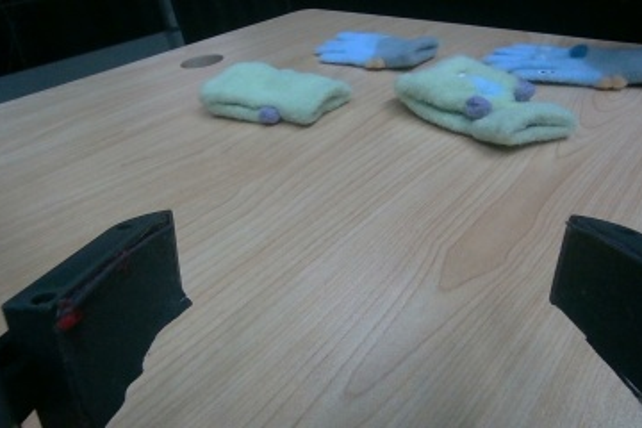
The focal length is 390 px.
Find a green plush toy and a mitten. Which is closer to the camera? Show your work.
Green plush toy: at (462, 93), depth ≈ 25.8 cm
Mitten: at (259, 93), depth ≈ 30.1 cm
Compare the depths: 25.8 < 30.1
Answer: green plush toy
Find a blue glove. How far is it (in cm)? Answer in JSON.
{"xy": [598, 66], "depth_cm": 29.6}
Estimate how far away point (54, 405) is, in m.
0.06
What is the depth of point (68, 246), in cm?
20.4
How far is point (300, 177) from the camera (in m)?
0.24
